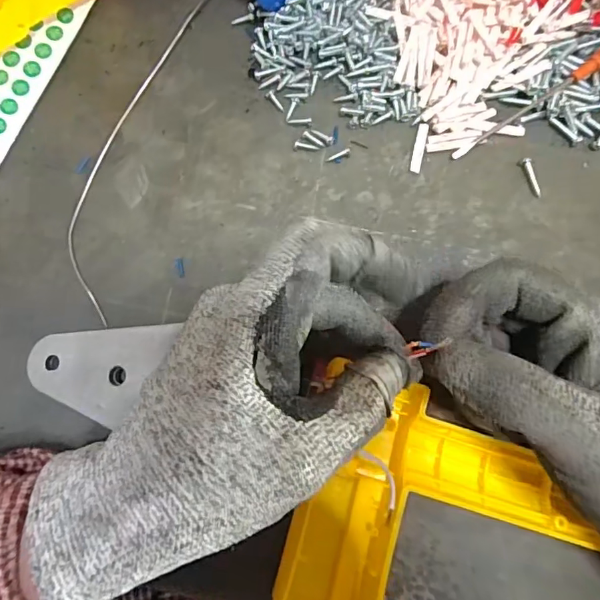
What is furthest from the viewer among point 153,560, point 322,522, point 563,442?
point 322,522

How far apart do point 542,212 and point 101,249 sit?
0.802 feet

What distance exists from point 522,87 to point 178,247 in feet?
0.696

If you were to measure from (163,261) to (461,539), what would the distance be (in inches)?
8.18

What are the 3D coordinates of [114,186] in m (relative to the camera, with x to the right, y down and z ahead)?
(-0.105, -0.064, 0.253)

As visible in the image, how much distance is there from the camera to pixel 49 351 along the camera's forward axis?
237 mm

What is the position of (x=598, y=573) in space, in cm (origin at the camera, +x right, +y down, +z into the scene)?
(14.3, 13.0, 25.7)

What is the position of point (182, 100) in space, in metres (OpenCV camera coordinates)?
(-0.069, -0.117, 0.262)

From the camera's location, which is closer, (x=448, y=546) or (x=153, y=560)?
(x=153, y=560)

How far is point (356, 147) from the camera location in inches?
10.41

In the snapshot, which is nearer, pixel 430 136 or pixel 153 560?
pixel 153 560

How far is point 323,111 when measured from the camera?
0.864ft

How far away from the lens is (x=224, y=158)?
261mm

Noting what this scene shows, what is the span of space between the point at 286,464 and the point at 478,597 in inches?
6.42

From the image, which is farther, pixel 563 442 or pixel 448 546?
pixel 448 546

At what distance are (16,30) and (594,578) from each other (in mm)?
412

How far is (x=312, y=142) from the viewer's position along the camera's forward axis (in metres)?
0.260

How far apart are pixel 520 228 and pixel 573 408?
123mm

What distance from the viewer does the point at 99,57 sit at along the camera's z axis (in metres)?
0.258

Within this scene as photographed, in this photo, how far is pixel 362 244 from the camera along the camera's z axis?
0.173 meters

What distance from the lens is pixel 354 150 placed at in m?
0.264

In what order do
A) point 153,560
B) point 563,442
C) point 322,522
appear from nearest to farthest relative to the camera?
point 153,560
point 563,442
point 322,522

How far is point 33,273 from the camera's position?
25.1cm
